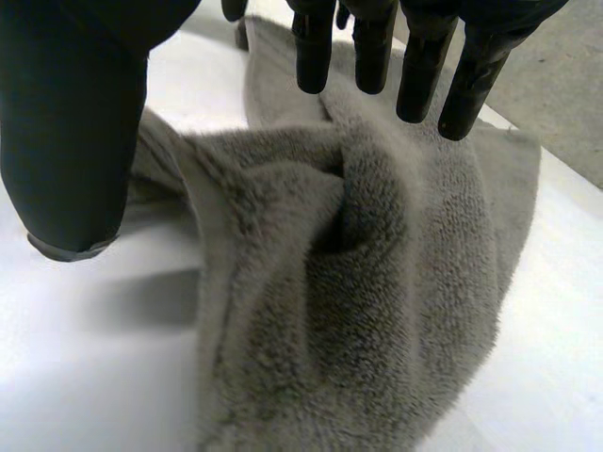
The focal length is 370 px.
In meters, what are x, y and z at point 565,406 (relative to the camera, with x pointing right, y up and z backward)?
(0.131, -0.090, -0.180)

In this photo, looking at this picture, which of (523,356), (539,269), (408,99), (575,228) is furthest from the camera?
(575,228)

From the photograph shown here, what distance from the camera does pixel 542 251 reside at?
0.967ft

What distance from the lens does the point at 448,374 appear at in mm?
165

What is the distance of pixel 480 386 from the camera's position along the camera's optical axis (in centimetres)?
16.8

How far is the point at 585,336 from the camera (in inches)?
9.07

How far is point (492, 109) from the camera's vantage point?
26.18 inches

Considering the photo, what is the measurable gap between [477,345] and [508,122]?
22.61 inches

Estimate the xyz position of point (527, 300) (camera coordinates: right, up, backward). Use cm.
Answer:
(14.6, -5.0, -23.4)

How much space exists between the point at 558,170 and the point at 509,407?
47.4cm

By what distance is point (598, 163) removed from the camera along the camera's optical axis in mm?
549

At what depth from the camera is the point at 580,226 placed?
0.376 metres

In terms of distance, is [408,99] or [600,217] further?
[600,217]

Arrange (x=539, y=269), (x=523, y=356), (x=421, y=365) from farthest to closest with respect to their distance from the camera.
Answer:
(x=539, y=269)
(x=523, y=356)
(x=421, y=365)

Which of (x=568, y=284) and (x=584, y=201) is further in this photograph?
(x=584, y=201)

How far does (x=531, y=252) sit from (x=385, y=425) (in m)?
0.216

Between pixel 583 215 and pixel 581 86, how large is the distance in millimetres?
274

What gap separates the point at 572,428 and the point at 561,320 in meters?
0.080

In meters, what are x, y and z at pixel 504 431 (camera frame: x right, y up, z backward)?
(0.087, -0.088, -0.155)

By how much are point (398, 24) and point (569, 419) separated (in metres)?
0.848

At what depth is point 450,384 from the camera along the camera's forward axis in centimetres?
16.2

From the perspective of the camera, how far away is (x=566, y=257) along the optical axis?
0.305 metres
